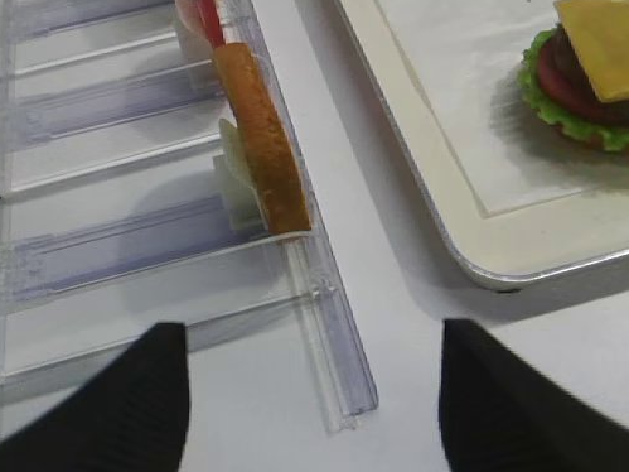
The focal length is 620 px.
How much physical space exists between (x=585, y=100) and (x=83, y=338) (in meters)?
0.285

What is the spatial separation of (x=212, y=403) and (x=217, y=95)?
203mm

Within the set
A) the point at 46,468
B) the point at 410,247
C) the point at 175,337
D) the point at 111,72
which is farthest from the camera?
the point at 111,72

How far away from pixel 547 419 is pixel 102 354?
267mm

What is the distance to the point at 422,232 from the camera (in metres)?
0.329

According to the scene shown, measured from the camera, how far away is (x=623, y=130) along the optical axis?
32.0cm

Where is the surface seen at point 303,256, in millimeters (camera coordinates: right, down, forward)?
(-6, 11, 328)

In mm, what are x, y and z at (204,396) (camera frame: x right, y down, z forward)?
(-51, 75, 291)

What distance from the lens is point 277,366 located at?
0.296m

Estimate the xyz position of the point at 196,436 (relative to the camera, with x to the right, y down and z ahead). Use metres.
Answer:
(-0.053, 0.090, 0.282)

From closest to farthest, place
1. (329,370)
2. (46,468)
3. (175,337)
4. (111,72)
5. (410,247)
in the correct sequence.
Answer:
(46,468), (175,337), (329,370), (410,247), (111,72)

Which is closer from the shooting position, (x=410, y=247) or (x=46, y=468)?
(x=46, y=468)

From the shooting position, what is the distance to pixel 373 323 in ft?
0.994

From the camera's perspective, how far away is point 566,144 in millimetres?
349

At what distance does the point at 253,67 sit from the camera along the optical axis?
0.273 m

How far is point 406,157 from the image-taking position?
0.347 m

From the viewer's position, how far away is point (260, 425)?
282 millimetres

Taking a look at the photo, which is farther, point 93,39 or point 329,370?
point 93,39

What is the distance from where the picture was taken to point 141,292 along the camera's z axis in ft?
1.068

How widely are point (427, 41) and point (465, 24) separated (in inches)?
1.14

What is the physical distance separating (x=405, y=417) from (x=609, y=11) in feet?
0.795

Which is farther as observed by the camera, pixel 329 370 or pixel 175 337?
pixel 329 370

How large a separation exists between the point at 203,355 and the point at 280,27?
0.244 meters
